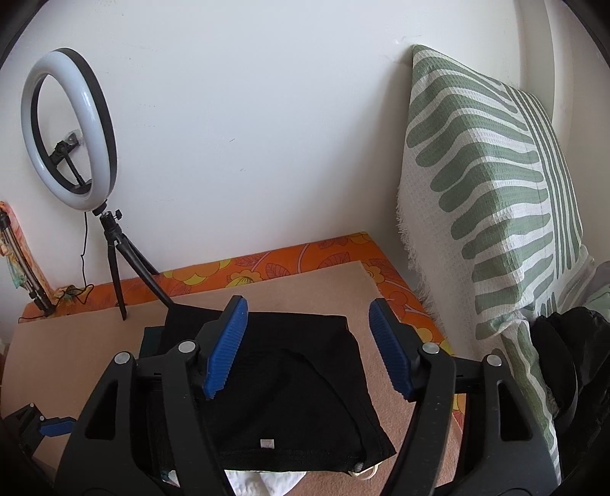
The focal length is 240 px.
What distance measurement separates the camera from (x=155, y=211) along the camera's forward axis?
0.369 m

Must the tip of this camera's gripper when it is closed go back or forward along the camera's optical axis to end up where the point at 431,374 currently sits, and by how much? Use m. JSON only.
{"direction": "back", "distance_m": 0.072}

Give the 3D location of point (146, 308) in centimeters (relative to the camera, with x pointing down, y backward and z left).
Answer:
(13.2, -35.8, 30.6)

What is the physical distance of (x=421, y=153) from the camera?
34.8cm

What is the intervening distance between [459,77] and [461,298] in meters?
0.390

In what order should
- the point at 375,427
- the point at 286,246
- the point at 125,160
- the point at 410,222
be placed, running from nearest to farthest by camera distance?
the point at 375,427, the point at 125,160, the point at 410,222, the point at 286,246

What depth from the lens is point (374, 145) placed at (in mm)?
406

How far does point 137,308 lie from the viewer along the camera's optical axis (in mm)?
357

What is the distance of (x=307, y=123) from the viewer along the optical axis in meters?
0.355

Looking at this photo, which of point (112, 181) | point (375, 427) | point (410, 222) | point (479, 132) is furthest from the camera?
point (410, 222)

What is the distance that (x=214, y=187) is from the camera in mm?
379

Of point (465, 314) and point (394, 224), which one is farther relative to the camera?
point (394, 224)

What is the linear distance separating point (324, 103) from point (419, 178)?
0.674ft

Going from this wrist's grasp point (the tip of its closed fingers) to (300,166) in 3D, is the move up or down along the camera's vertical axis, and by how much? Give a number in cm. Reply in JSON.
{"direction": "up", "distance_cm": 16.5}

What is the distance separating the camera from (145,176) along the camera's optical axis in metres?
0.326

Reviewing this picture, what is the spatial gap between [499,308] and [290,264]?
1.258 feet

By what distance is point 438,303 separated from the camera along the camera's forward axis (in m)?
0.364

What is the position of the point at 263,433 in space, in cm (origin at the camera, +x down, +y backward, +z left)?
(17.7, -15.7, 3.9)

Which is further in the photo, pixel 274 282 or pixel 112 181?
pixel 274 282

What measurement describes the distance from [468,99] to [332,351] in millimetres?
432

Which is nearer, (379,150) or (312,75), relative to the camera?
(312,75)

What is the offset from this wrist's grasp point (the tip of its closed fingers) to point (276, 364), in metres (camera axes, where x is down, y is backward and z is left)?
(0.088, -0.080, 0.030)

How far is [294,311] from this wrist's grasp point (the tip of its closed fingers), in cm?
24.7

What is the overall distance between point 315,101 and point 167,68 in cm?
24.7

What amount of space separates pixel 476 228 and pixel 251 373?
36.5cm

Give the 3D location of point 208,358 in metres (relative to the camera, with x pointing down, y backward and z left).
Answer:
(0.042, -0.070, 0.034)

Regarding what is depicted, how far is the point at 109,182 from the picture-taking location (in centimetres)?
20.1
